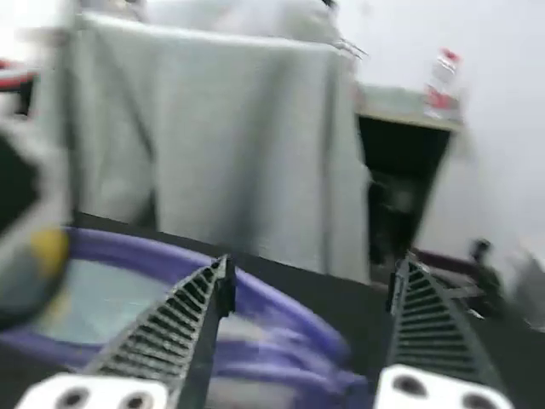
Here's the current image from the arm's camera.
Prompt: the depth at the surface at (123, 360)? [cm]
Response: 8.3 centimetres

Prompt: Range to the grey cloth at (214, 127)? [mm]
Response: 520 millimetres

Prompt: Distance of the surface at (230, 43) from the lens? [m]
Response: 0.481 metres

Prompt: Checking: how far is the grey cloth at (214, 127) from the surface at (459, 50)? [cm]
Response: 117.0 centimetres

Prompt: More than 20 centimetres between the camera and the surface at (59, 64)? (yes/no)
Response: yes

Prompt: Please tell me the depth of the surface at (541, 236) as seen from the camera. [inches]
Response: 57.5 inches

